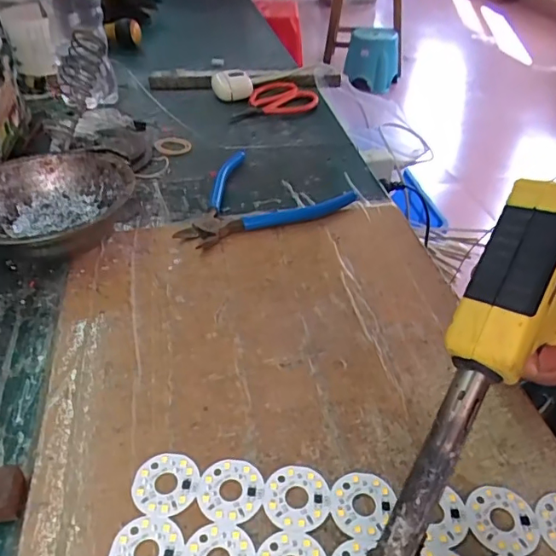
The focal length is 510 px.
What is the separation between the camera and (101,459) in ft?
0.821

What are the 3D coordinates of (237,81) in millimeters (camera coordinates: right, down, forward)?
(-48, -232, 602)

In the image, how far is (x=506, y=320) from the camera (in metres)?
0.187

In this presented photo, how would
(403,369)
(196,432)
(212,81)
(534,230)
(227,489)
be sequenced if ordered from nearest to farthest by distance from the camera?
(534,230)
(227,489)
(196,432)
(403,369)
(212,81)

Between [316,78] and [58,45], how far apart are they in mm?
305

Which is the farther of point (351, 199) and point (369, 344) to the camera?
point (351, 199)

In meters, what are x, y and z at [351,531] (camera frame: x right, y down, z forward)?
(0.032, 0.112, 0.224)

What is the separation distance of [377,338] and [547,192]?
0.143 metres

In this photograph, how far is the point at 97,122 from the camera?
531 mm

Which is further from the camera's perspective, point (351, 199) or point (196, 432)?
point (351, 199)

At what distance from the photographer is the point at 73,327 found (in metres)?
0.315

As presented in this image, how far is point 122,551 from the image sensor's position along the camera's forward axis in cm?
21.6

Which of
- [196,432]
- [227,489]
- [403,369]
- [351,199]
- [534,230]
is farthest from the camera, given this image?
[351,199]

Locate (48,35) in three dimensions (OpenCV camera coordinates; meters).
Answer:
(-0.258, -0.273, 0.573)

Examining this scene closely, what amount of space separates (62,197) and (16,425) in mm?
217

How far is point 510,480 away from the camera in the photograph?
9.62 inches

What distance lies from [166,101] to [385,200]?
302 mm

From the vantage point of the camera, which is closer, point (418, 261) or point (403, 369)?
point (403, 369)

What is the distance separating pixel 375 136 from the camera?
0.698m

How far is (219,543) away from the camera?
0.219 metres

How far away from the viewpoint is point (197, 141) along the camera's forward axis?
0.515 m

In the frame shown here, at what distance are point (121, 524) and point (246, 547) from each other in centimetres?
5.6

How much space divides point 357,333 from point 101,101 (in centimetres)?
44.6
